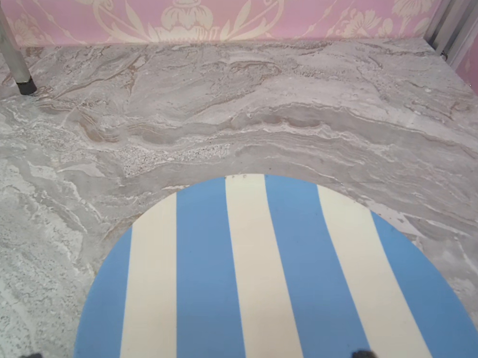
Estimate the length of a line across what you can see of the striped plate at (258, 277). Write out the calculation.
Actual size: about 20.7 cm
Edge pixels: (78, 327), (473, 327)
Apparent size = 473 - 78 = 395 px
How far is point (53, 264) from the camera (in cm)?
20.5
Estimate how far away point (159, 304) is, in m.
0.182
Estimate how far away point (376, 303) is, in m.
0.180
